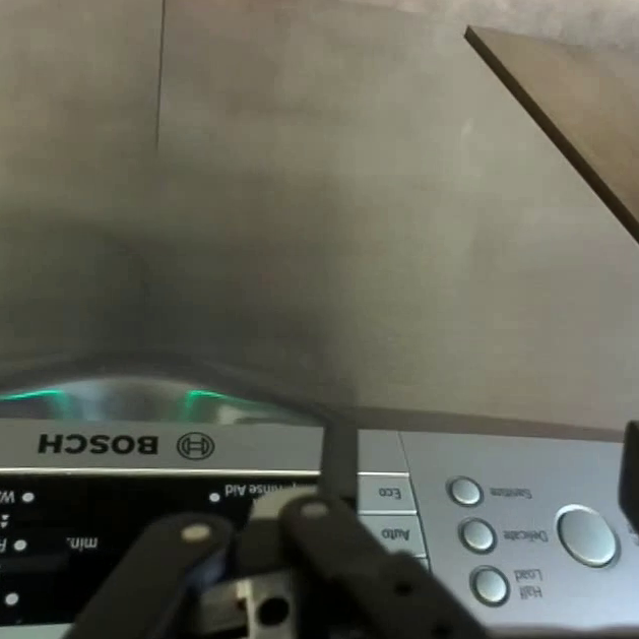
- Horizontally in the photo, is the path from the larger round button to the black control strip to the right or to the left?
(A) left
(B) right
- (A)
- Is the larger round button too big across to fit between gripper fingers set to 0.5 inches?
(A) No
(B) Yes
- (B)
